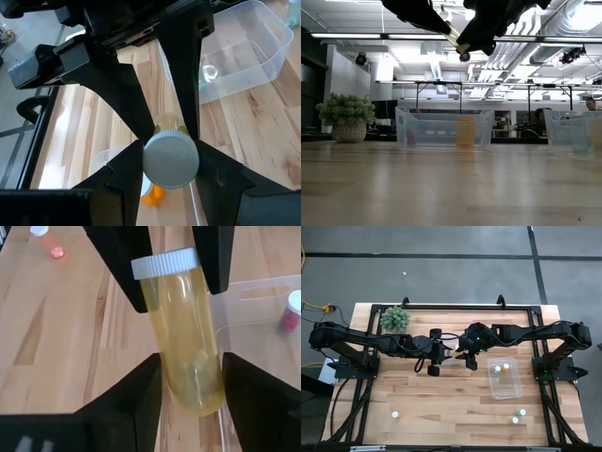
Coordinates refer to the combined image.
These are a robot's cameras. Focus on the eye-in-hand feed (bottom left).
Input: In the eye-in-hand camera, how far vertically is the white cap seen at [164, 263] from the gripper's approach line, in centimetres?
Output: 4.4 centimetres up
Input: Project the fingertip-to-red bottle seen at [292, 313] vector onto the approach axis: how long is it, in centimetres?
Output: approximately 15.5 centimetres
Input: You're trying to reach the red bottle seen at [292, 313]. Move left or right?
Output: right
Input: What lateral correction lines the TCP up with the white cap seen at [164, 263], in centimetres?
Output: 1.3 centimetres to the left
